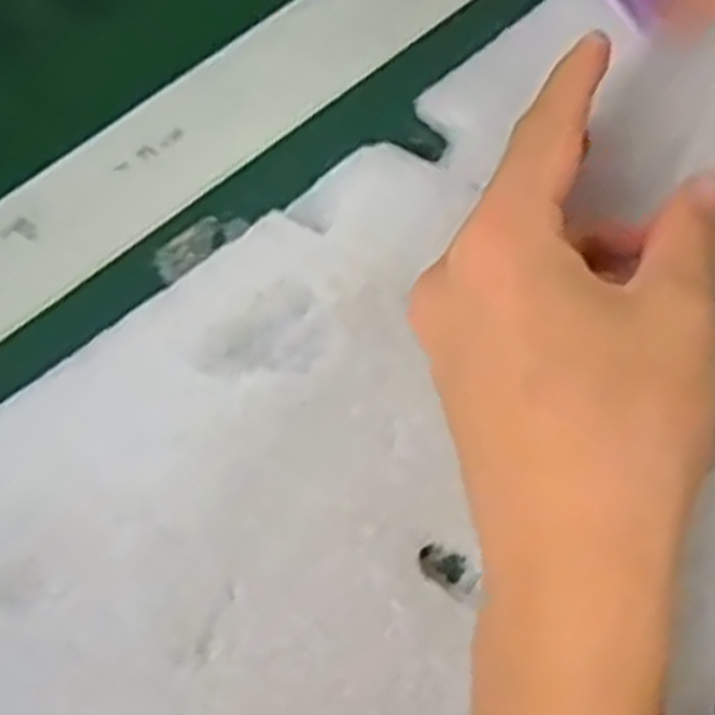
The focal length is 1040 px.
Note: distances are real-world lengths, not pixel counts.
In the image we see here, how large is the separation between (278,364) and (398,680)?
0.093 meters

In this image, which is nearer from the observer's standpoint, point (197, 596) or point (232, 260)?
point (197, 596)

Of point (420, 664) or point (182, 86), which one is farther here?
point (182, 86)

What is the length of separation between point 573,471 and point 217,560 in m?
0.113

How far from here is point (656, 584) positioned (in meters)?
0.214

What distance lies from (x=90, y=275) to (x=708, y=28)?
20.9cm

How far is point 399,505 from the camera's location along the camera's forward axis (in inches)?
11.34

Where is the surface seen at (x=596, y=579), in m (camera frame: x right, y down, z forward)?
(0.050, 0.046, 0.214)

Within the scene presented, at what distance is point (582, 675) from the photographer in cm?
20.9

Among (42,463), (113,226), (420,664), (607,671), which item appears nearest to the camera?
(607,671)

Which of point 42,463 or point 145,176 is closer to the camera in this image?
point 42,463

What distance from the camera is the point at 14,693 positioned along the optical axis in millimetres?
283

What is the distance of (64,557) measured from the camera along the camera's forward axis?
0.963 ft

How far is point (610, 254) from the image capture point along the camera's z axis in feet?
0.968

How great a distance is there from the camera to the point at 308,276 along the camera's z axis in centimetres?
31.4

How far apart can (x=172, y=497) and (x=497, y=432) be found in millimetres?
108

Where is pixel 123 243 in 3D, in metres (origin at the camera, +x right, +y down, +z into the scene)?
(-0.072, -0.037, 0.337)

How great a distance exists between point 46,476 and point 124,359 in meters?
0.038

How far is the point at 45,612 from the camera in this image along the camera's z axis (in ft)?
0.947

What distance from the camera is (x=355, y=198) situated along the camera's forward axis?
322 mm

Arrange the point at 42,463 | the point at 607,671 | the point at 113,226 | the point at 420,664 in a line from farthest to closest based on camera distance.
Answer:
the point at 113,226 → the point at 42,463 → the point at 420,664 → the point at 607,671

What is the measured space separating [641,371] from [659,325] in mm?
13

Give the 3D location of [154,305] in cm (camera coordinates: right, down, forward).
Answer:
(-5.9, -1.6, 31.9)
